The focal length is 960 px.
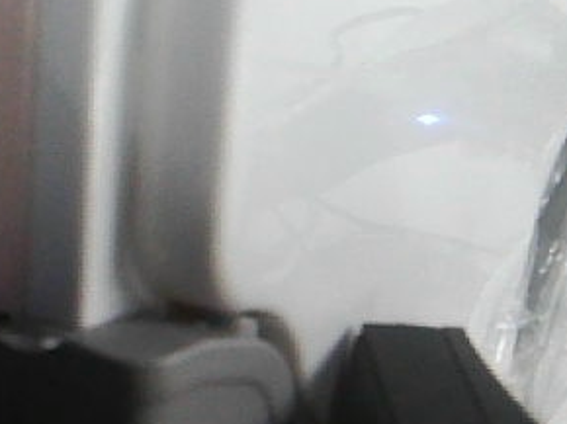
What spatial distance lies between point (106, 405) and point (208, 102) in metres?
0.030

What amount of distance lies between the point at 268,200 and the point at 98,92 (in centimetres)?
2.2

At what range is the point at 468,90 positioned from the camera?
0.426 feet

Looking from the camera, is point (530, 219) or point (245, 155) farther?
point (530, 219)

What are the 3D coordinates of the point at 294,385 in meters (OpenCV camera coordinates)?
(0.001, 0.019, 0.108)

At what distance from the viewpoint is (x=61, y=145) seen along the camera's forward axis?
90 mm

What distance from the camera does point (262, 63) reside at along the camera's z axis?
9.4cm

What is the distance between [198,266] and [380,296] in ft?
0.111

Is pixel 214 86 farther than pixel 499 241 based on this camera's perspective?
No

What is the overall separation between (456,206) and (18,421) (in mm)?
72

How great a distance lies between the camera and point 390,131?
11.7 cm

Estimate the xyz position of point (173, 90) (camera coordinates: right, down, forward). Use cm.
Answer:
(-1.1, -1.2, 9.2)

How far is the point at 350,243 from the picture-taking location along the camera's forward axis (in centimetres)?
11.5

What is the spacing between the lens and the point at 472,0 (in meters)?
0.122

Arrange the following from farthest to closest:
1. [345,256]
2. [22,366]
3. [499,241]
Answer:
1. [499,241]
2. [345,256]
3. [22,366]

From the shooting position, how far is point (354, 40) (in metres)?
0.105

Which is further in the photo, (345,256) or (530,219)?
(530,219)

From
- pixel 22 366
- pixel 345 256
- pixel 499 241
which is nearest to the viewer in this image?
pixel 22 366

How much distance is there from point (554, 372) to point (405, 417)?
0.339 ft

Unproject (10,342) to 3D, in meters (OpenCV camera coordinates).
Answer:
(-0.025, 0.012, 0.087)

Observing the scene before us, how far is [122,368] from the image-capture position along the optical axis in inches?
3.23

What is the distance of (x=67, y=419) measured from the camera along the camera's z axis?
0.085 m
